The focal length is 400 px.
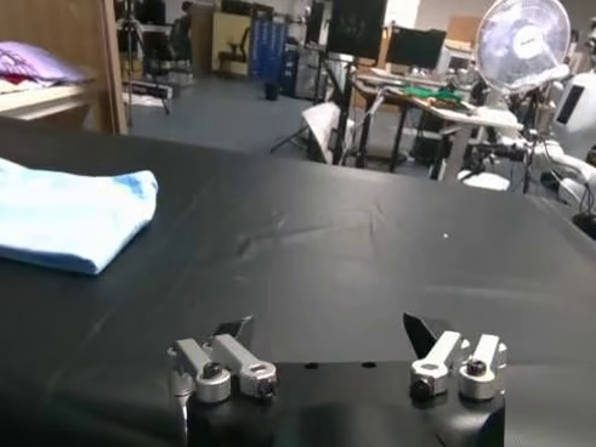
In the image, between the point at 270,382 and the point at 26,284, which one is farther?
the point at 26,284

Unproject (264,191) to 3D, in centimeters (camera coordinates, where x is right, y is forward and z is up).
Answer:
(-5.1, 61.7, 4.9)

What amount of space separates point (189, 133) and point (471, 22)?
5.000 meters

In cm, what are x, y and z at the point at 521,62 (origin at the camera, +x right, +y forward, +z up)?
(82.8, 145.0, 59.4)

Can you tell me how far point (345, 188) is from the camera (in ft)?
2.174

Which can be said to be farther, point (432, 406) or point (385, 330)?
point (385, 330)

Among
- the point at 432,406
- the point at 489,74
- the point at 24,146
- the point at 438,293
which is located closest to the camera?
the point at 432,406

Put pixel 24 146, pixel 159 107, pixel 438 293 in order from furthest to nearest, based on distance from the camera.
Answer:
pixel 159 107, pixel 24 146, pixel 438 293

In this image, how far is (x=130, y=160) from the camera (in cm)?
66.7

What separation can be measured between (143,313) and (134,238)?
0.435 ft

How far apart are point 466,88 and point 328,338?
303.0 centimetres

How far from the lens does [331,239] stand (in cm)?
50.2

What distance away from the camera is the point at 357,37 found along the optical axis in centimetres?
213.4

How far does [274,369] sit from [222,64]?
24.765 feet

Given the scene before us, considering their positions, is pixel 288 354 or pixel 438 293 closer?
pixel 288 354

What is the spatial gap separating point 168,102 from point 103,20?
3906mm

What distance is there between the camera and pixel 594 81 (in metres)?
1.599

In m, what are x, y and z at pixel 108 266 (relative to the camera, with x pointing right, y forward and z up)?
(-0.187, 0.399, -0.043)

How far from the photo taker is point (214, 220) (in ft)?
1.682

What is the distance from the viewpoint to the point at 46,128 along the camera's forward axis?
0.761 m

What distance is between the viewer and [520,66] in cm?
145.3

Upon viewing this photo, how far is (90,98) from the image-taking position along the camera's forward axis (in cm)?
126.0

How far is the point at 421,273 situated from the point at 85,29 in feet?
5.087
